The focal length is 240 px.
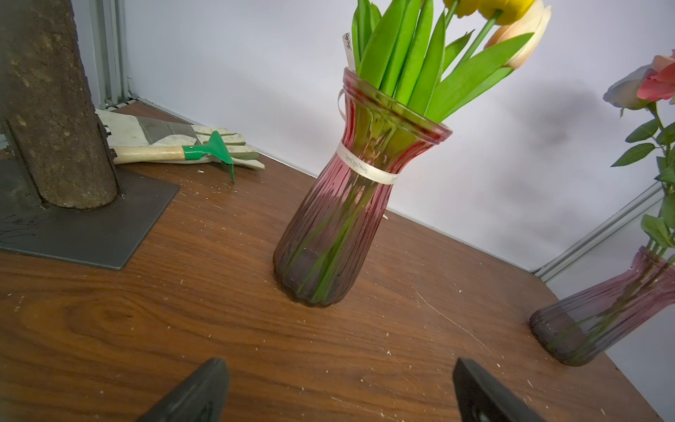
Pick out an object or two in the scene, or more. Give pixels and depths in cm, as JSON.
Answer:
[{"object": "table", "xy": [109, 328], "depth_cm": 18.4}]

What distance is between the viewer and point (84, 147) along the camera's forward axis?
0.693ft

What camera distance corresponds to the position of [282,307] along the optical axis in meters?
0.264

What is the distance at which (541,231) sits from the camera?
66.7 centimetres

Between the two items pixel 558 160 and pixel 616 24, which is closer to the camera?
pixel 616 24

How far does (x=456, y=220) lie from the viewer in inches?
25.49

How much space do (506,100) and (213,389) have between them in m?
0.623

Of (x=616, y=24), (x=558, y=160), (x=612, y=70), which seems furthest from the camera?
(x=558, y=160)

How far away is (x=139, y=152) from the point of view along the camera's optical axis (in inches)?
12.09

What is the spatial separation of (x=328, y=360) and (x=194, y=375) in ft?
0.615

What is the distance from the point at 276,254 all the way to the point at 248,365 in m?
0.108

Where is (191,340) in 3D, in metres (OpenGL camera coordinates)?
(-0.126, -0.089, -0.203)

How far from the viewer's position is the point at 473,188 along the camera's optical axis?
0.591 m

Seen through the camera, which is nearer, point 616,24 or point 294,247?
point 294,247

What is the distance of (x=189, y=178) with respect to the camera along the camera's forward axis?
348 millimetres

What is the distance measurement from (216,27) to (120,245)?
1.284 ft

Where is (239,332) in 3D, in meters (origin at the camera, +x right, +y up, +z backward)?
(-0.093, -0.092, -0.225)

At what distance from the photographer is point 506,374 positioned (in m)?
0.354
